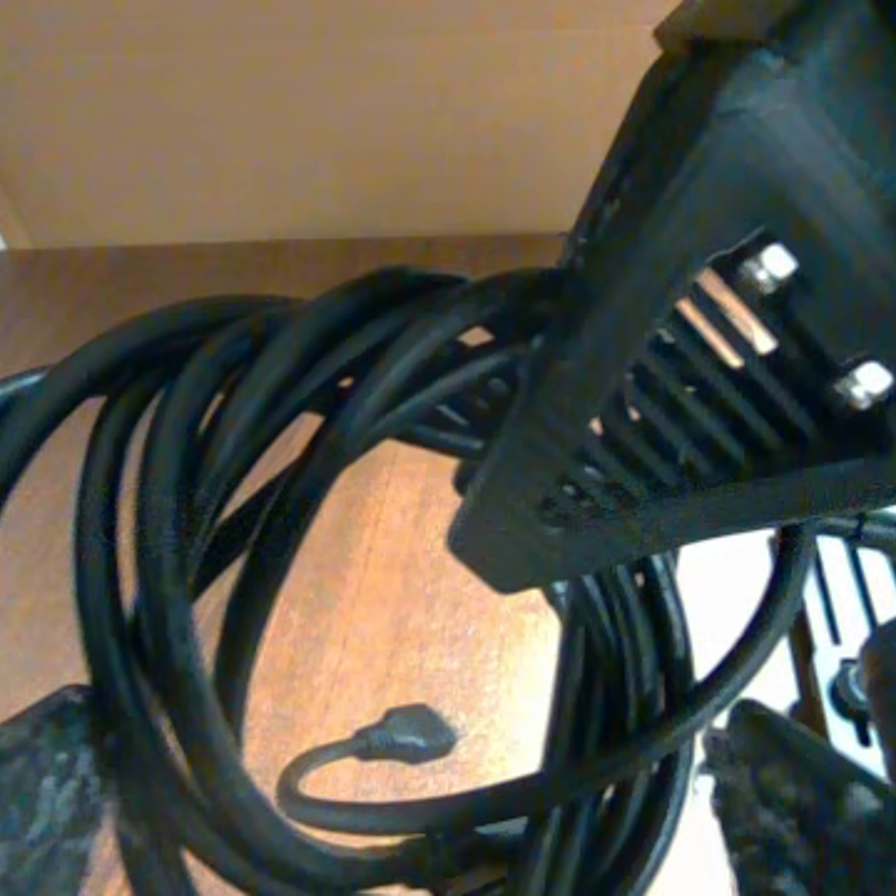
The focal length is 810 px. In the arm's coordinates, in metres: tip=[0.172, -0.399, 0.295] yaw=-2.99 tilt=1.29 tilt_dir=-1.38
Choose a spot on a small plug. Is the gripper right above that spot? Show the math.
Small plug: at (406, 732)
Going straight down, the gripper lands at: (461, 867)
Gap right in the picture ≈ -0.056 m
Gap up in the picture ≈ 0.163 m
Picture right, in the arm's axes = (cos(yaw), sin(yaw)) = (cos(-2.99), sin(-2.99)) = (-0.989, -0.151)
Picture up, in the arm's axes = (-sin(yaw), cos(yaw)) = (0.151, -0.989)
Move = gap right · picture right + gap up · picture up = -0.056 · (-0.989, -0.151) + 0.163 · (0.151, -0.989) = (0.080, -0.153) m
Target = tip + move = (0.172, -0.399) + (0.080, -0.153) = (0.252, -0.552) m
Length of the move = √(0.080² + (-0.153)²) = 0.173 m
Lined up (within 0.02 m)? 0.173 ≥ 0.02, so no
